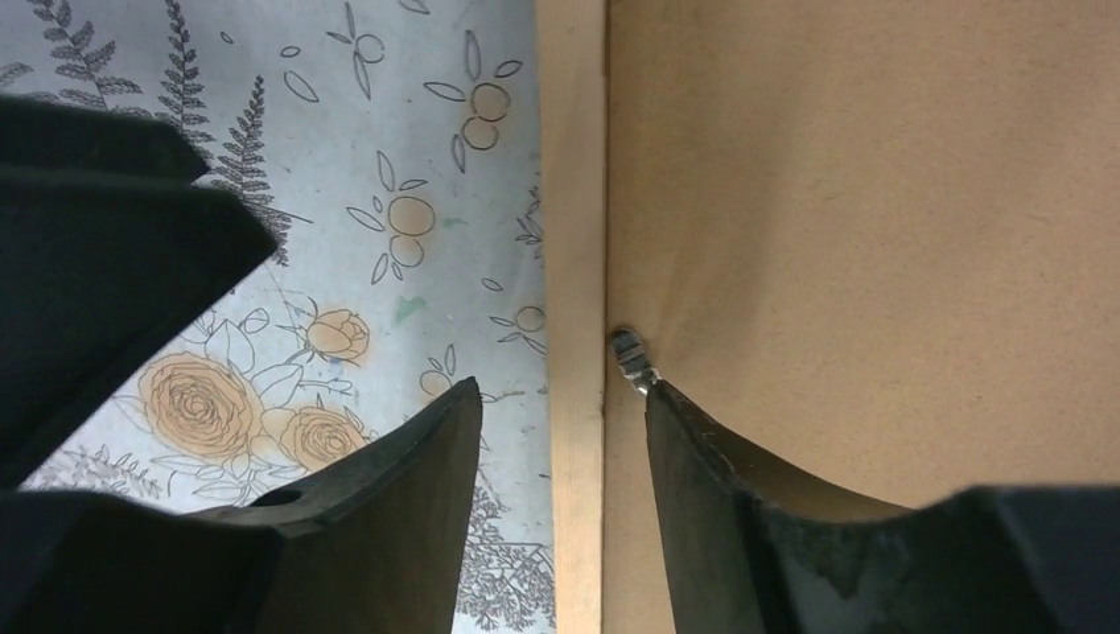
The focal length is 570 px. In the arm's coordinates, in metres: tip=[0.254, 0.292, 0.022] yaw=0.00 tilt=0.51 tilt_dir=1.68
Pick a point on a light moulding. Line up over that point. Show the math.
Light moulding: pixel (571, 198)
Where the gripper would land: (564, 379)
Offset right in the picture ≈ 0.002 m
Offset up in the picture ≈ 0.050 m
Picture right, in the arm's axes = (cos(yaw), sin(yaw)) = (cos(0.00), sin(0.00)) = (1.000, 0.000)
Picture up, in the arm's axes = (-sin(yaw), cos(yaw)) = (0.000, 1.000)
Move = offset right · picture right + offset up · picture up = 0.002 · (1.000, 0.000) + 0.050 · (0.000, 1.000) = (0.002, 0.050) m
New position = tip + move = (0.254, 0.292) + (0.002, 0.050) = (0.256, 0.342) m
Length of the move = √(0.002² + 0.050²) = 0.050 m
Already lined up (within 0.02 m)? 0.050 ≥ 0.02, so no
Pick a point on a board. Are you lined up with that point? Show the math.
Board: pixel (859, 198)
Where the gripper would land: (564, 379)
Offset right in the picture ≈ 0.071 m
Offset up in the picture ≈ 0.049 m
Picture right, in the arm's axes = (cos(yaw), sin(yaw)) = (cos(0.00), sin(0.00)) = (1.000, 0.000)
Picture up, in the arm's axes = (-sin(yaw), cos(yaw)) = (0.000, 1.000)
Move = offset right · picture right + offset up · picture up = 0.071 · (1.000, 0.000) + 0.049 · (0.000, 1.000) = (0.071, 0.049) m
New position = tip + move = (0.254, 0.292) + (0.071, 0.049) = (0.325, 0.341) m
Length of the move = √(0.071² + 0.049²) = 0.086 m
Lined up (within 0.02 m)? 0.086 ≥ 0.02, so no
